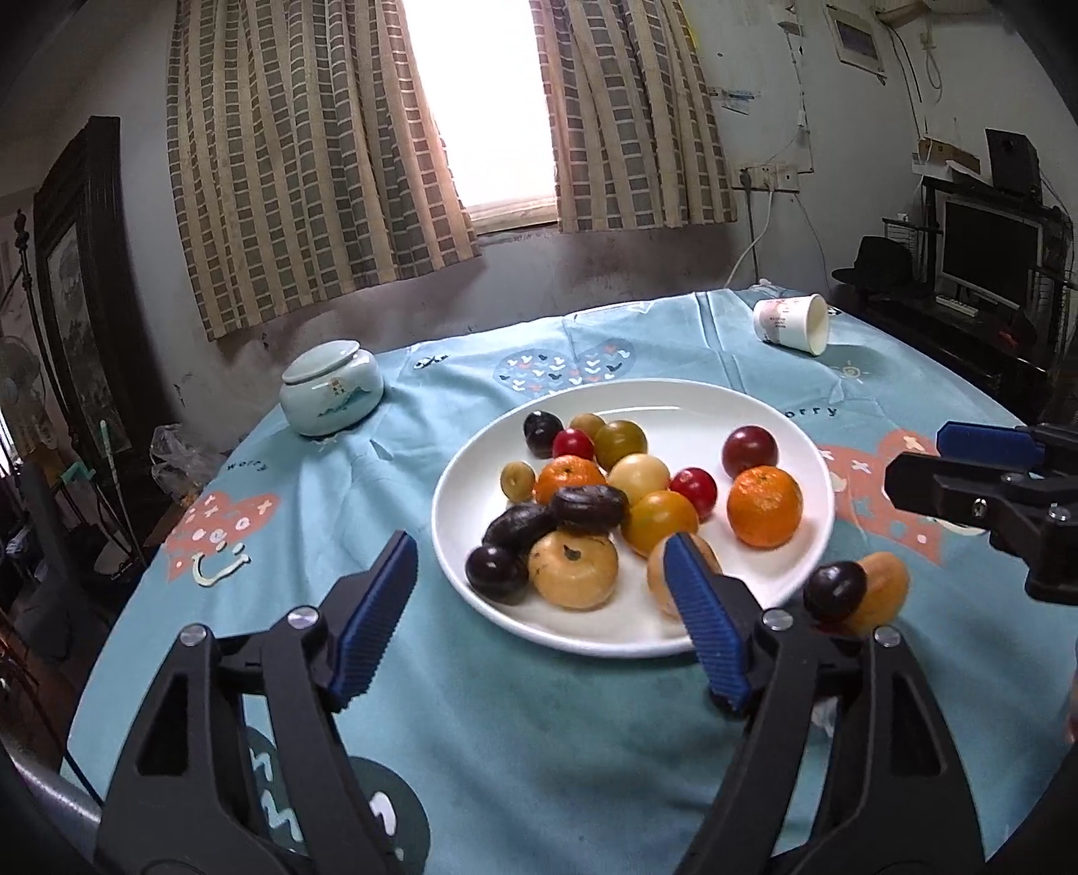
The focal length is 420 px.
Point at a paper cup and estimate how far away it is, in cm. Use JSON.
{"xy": [795, 323], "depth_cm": 39.3}
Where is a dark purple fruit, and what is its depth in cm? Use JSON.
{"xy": [496, 572], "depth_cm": 19.3}
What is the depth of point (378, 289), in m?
1.024
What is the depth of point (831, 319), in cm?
45.5
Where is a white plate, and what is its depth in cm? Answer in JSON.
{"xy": [686, 421], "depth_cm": 32.4}
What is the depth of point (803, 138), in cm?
83.2
